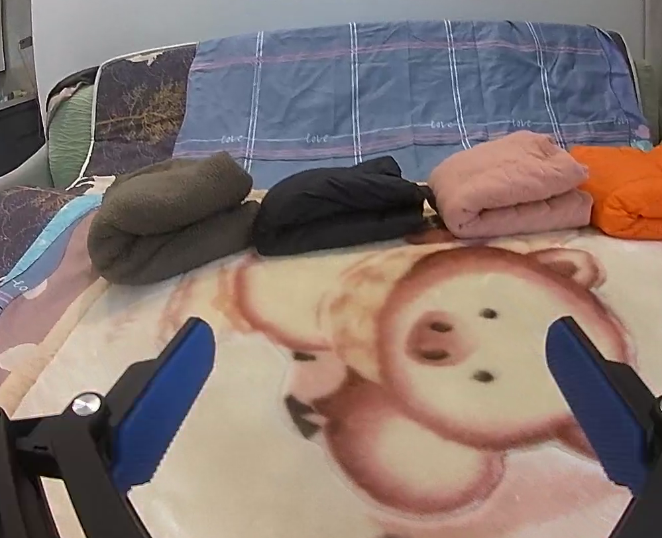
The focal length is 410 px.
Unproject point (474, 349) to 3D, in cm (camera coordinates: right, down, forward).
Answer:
(13.4, 7.9, 36.7)

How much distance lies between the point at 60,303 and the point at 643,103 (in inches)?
71.10

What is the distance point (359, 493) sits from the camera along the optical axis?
0.26m

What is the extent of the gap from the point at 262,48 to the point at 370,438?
4.065 ft

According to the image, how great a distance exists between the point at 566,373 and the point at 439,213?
1.642ft

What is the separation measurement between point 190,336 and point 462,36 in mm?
1345

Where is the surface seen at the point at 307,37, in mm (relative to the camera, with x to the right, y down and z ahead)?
(-93, -737, 1165)

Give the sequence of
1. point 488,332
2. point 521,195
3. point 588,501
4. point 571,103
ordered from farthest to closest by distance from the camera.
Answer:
point 571,103 → point 521,195 → point 488,332 → point 588,501

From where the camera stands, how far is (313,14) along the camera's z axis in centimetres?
123.6

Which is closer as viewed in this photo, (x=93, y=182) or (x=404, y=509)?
(x=404, y=509)

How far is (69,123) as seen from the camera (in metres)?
1.28

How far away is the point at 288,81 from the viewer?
116.6 cm

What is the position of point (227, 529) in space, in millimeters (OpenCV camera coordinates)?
(-77, 187, 240)

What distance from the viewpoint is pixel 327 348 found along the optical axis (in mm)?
396

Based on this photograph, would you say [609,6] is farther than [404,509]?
Yes

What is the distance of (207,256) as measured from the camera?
56.4 cm

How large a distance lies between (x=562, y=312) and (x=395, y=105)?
0.93 metres

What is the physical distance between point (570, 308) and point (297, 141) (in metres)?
0.94

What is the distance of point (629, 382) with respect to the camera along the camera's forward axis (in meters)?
0.07

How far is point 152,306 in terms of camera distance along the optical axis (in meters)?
0.49

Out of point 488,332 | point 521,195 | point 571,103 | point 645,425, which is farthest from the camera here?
point 571,103

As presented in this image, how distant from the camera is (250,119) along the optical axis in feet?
3.83
